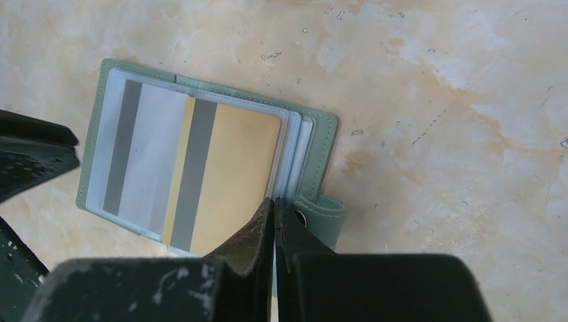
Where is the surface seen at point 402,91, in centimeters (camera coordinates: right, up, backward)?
(5.6, 3.4, -13.6)

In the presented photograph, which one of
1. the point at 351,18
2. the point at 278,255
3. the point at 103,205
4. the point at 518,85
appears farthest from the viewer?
the point at 103,205

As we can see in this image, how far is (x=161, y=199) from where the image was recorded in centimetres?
18.1

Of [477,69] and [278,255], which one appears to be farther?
[477,69]

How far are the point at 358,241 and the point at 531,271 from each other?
0.073 m

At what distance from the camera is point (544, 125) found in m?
0.119

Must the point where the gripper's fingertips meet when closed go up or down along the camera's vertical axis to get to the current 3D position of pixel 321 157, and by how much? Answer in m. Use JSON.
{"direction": "up", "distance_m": 0.023}

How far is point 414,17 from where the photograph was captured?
5.21 inches

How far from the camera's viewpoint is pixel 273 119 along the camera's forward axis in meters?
0.149

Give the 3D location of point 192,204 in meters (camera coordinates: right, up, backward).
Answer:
(-0.052, -0.023, -0.164)

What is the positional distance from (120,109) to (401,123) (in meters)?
0.173

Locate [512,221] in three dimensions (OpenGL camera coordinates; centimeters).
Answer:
(9.9, -2.5, -12.4)

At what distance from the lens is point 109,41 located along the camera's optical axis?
193 millimetres

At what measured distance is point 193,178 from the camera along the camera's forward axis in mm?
163

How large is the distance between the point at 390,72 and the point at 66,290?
141 mm

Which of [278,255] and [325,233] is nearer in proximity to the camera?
[278,255]

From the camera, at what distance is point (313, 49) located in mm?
149

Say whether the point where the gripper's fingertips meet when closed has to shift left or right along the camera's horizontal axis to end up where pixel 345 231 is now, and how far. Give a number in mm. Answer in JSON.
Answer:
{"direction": "right", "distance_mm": 35}

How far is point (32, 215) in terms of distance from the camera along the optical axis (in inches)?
9.06

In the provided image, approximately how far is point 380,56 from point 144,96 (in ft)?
0.466

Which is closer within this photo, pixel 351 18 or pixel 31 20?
pixel 351 18

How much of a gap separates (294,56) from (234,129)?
50mm

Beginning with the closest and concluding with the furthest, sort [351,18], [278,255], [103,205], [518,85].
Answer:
[278,255] → [518,85] → [351,18] → [103,205]

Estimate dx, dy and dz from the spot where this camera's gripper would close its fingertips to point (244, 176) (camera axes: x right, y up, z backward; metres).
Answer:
(-0.017, 0.013, -0.006)

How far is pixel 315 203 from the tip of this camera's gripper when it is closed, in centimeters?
2.1

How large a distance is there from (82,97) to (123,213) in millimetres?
89

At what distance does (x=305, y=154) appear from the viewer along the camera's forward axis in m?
0.150
